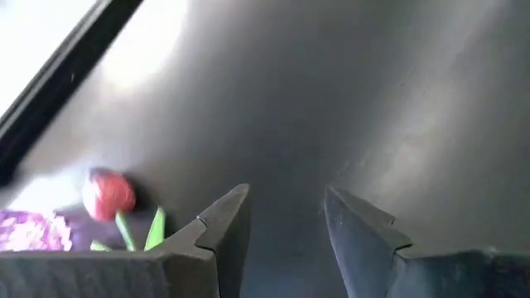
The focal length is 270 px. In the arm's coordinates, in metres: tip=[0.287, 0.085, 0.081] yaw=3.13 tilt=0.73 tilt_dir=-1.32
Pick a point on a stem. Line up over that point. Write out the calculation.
Stem: pixel (120, 216)
Where the gripper would land: (310, 219)
Gap right in the image ≈ -0.147 m
Gap up in the image ≈ 0.005 m
Image right, in the arm's axes = (cos(yaw), sin(yaw)) = (cos(3.13), sin(3.13)) = (-1.000, 0.012)
Image up, in the arm's axes = (-sin(yaw), cos(yaw)) = (-0.012, -1.000)
Move = gap right * image right + gap up * image up = -0.147 * (-1.000, 0.012) + 0.005 * (-0.012, -1.000) = (0.147, -0.007) m
Target = tip + move = (0.287, 0.085) + (0.147, -0.007) = (0.434, 0.078) m
Distance to move = sqrt(0.147^2 + (-0.007)^2) = 0.147 m
Lined up to begin with (within 0.02 m)? 0.147 >= 0.02, so no
